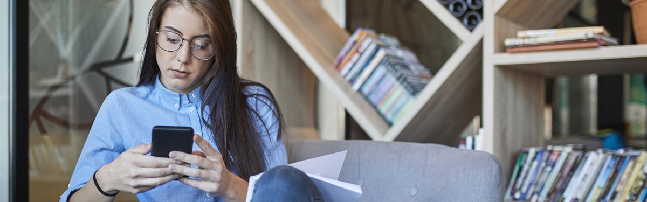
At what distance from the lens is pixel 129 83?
2035 millimetres

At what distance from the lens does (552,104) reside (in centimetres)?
548

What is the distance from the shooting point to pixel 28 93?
180cm

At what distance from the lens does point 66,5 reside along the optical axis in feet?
6.12

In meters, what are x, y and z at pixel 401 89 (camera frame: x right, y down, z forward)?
(0.26, -0.04, 1.88)

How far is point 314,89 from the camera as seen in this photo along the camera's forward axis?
7.99ft

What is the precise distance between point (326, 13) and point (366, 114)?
0.59 meters

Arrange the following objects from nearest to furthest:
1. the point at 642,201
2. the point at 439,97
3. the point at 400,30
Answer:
the point at 642,201, the point at 439,97, the point at 400,30

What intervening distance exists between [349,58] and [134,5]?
816 millimetres

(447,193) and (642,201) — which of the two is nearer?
(447,193)

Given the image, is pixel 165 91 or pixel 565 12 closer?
pixel 165 91

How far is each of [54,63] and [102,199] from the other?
892 mm

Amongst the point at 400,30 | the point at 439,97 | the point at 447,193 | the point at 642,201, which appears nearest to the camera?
the point at 447,193

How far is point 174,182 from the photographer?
4.31 feet

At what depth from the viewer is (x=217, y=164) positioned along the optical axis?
1.06 metres

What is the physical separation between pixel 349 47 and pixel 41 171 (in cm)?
112

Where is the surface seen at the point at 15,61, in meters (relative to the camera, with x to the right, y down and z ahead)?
(-0.97, -0.13, 1.75)

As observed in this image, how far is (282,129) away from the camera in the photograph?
1.43 m

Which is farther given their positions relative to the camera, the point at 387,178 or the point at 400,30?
the point at 400,30

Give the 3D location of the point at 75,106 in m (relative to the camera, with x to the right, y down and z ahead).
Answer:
(-0.84, 0.02, 1.90)

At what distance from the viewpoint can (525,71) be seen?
1.81 meters

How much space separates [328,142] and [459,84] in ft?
1.77

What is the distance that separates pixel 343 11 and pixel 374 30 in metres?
0.20
